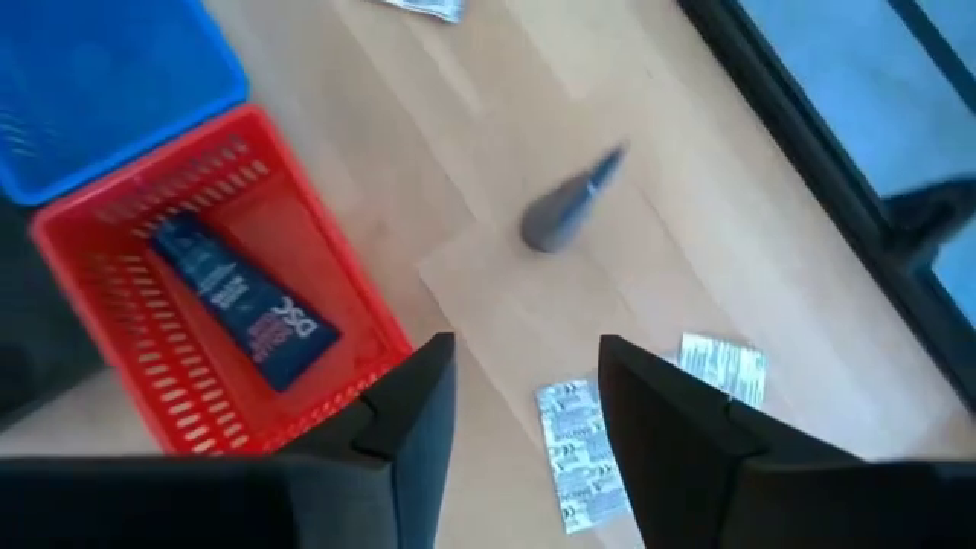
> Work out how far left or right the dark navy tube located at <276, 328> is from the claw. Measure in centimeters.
12.1 centimeters left
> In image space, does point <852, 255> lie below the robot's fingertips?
no
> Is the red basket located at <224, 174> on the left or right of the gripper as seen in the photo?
left
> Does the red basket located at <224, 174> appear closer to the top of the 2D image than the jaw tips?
yes
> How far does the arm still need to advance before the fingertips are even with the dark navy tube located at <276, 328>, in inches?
5.4 inches
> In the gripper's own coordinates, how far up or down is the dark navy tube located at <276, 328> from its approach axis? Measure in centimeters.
6.4 centimeters down
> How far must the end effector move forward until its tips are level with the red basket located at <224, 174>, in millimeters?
153 millimeters
